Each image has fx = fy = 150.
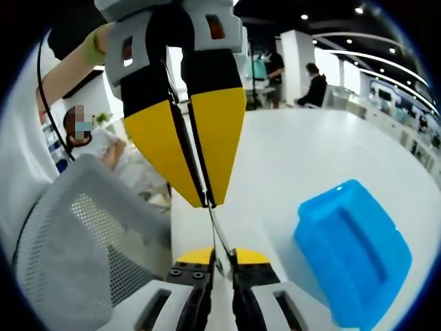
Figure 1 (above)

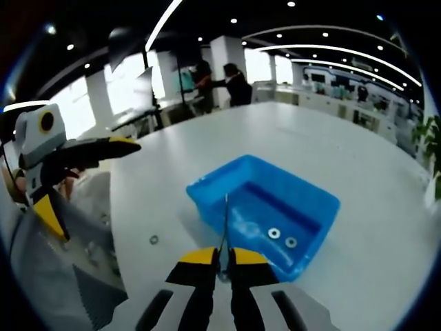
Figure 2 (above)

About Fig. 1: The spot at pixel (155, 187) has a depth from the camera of 78.2 cm.
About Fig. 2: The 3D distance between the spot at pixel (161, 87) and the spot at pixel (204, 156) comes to 378.5 cm.
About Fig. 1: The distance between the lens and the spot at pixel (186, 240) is 17.9 cm.
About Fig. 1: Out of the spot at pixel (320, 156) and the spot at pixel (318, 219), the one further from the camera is the spot at pixel (320, 156).
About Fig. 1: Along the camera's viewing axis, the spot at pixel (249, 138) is 40.0 cm out.
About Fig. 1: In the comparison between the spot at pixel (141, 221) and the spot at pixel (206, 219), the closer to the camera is the spot at pixel (141, 221).
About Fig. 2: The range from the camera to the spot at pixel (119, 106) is 262.2 cm.
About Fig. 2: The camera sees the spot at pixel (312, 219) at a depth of 17.1 cm.
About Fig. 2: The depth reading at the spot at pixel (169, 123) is 240.9 cm.
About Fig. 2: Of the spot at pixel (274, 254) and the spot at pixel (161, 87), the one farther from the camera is the spot at pixel (161, 87).
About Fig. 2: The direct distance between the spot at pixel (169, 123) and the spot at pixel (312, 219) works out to 269.1 cm.
